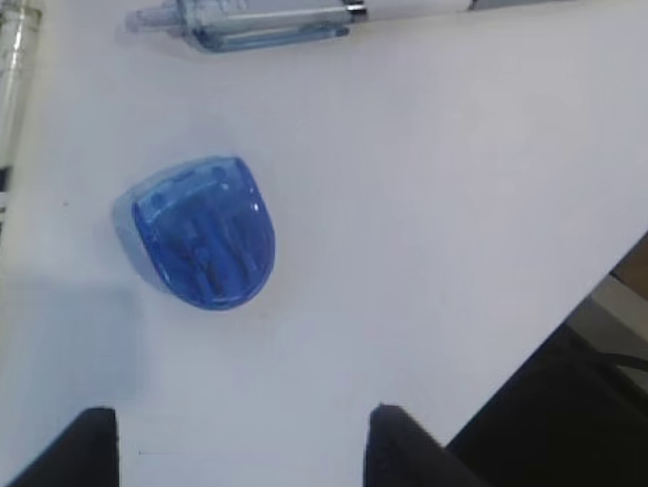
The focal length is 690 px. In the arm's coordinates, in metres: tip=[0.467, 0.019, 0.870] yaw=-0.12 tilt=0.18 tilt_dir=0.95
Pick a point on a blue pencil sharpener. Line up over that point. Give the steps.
Blue pencil sharpener: at (204, 235)
Spot straight below the gripper: (212, 311)
Error right in the picture ≈ -0.004 m
Error up in the picture ≈ 0.027 m
Picture right, in the arm's axes = (cos(yaw), sin(yaw)) = (cos(-0.12), sin(-0.12)) = (0.993, -0.120)
Picture up, in the arm's axes = (-sin(yaw), cos(yaw)) = (0.120, 0.993)
Move = error right × picture right + error up × picture up = -0.004 × (0.993, -0.120) + 0.027 × (0.120, 0.993) = (-0.001, 0.027) m
Goal = tip + move = (0.467, 0.019) + (-0.001, 0.027) = (0.466, 0.046) m
Length of the move = √((-0.001)² + 0.027²) = 0.027 m
Lined up already (within 0.02 m)? 0.027 ≥ 0.02, so no
